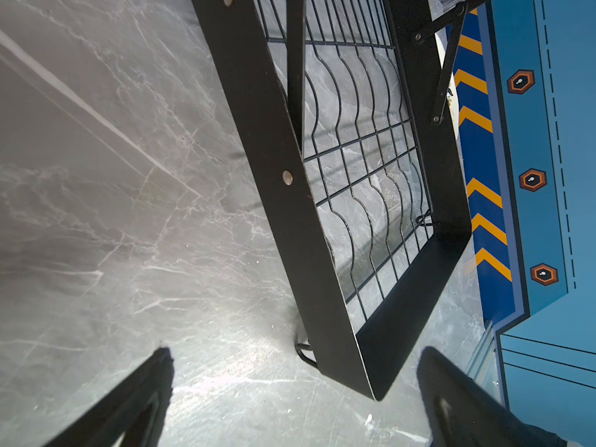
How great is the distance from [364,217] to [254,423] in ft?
0.70

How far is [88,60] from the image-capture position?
0.450 feet

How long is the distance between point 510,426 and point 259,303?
16.2cm

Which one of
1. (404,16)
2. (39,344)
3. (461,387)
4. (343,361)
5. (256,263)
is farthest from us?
(404,16)

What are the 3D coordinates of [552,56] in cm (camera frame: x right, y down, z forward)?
(50.0, -30.6, 48.7)

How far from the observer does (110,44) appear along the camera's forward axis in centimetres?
14.4

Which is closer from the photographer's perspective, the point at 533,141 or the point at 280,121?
the point at 280,121

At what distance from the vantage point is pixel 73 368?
0.13 metres

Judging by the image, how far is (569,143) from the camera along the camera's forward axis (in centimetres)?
49.3

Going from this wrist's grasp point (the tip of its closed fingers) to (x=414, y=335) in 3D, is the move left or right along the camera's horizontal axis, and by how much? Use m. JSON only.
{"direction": "right", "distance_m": 0.103}

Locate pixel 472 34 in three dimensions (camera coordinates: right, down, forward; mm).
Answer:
(401, -405, 569)

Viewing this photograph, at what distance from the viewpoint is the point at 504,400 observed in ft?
2.15

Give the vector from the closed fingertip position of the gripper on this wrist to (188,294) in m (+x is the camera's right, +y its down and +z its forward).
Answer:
(-0.071, -0.006, 0.071)

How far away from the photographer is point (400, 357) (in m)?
0.20

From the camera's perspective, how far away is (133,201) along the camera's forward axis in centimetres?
14.8

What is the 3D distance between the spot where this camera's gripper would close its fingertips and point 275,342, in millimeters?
123

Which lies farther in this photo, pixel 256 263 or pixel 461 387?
pixel 256 263

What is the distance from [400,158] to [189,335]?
0.34 m

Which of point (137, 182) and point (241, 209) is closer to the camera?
point (137, 182)

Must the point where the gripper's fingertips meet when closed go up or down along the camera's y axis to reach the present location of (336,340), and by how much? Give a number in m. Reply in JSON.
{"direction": "down", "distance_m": 0.025}

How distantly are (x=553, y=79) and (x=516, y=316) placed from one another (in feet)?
1.59

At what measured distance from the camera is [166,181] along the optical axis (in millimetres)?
160

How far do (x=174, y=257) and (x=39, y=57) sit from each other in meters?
0.12

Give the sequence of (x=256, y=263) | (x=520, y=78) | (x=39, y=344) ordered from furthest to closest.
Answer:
(x=520, y=78)
(x=256, y=263)
(x=39, y=344)

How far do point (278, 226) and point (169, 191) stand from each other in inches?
2.89

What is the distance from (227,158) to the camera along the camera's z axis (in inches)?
7.43

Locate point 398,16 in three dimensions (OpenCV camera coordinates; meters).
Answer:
(0.125, -0.242, 0.310)
